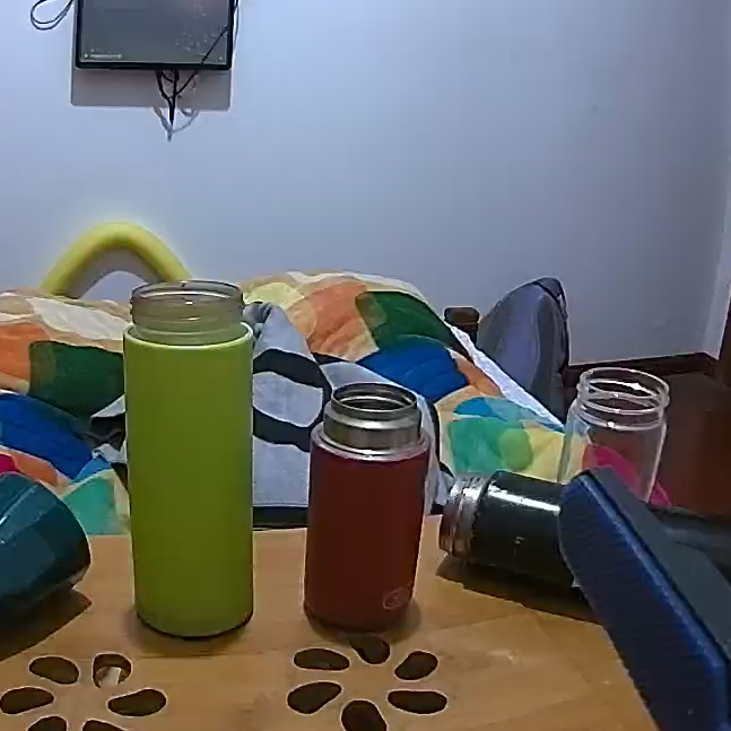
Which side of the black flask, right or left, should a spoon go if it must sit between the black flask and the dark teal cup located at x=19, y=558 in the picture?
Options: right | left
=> left
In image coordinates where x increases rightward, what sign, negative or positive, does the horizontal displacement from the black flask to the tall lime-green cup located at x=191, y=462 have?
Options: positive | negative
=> negative
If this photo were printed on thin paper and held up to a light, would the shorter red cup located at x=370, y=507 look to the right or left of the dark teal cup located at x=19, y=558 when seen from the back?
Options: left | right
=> left
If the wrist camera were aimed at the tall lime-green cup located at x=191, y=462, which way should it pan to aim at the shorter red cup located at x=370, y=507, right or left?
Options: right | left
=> right
